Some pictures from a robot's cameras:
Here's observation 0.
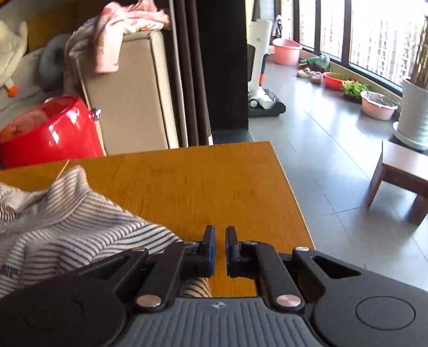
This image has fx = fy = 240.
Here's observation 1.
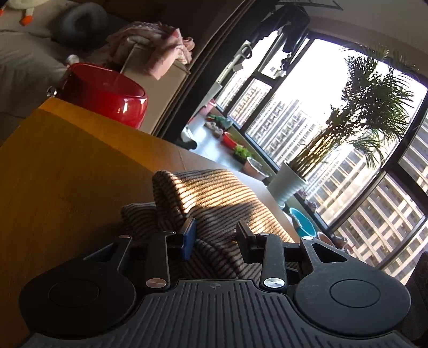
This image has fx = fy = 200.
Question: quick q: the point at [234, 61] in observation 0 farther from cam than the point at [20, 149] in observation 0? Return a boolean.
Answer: true

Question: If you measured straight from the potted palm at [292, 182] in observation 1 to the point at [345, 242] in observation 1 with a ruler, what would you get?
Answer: approx. 83.4 cm

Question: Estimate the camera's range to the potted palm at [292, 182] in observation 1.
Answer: approx. 180.3 cm

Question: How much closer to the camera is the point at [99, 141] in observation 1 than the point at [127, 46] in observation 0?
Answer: 30.0 cm

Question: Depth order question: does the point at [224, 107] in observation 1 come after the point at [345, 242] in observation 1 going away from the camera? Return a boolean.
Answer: true

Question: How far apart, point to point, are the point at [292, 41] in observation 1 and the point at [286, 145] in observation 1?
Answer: approx. 148.7 cm

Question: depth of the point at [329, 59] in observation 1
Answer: approx. 207.1 cm

